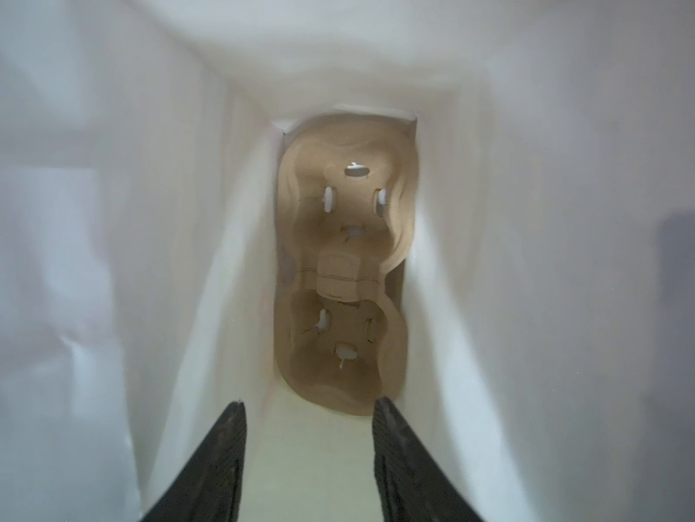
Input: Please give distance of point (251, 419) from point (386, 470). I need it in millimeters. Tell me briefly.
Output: Approximately 160mm.
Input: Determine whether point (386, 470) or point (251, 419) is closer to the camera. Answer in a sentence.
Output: That's point (386, 470).
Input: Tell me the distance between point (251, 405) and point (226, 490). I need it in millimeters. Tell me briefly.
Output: Somewhere around 152mm.
